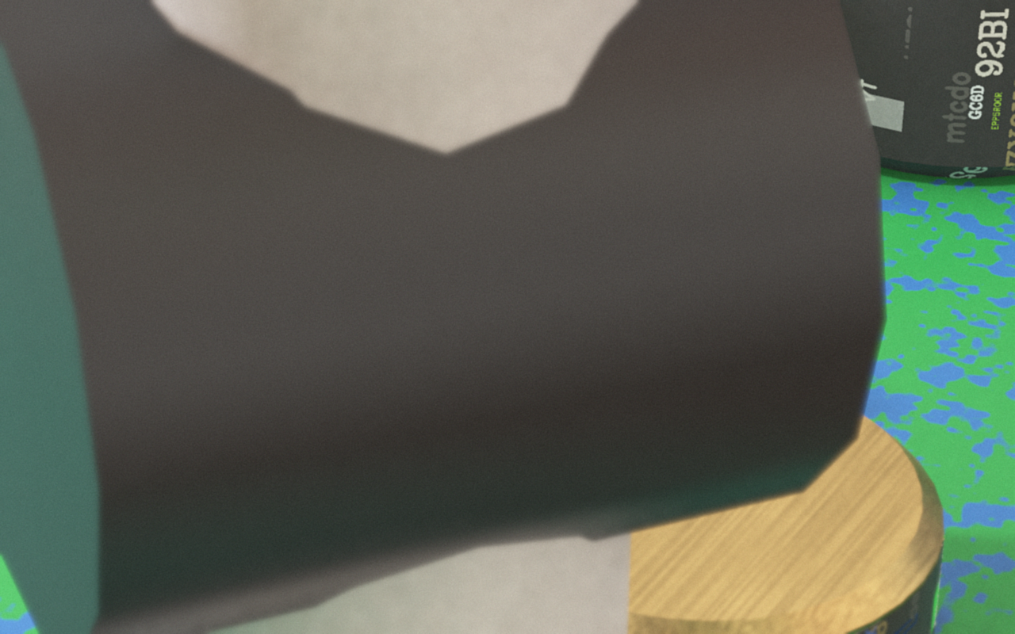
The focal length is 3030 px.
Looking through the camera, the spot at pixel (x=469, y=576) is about 34.4 centimetres away.
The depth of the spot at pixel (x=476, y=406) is 32.0 centimetres.
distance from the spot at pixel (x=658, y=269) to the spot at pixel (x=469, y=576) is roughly 4.5 centimetres
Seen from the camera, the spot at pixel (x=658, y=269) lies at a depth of 32.4 centimetres.
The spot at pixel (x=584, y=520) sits 34.6 centimetres from the camera.
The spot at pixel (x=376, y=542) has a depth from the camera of 32.8 centimetres.
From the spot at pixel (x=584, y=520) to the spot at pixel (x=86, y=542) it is 6.0 centimetres.
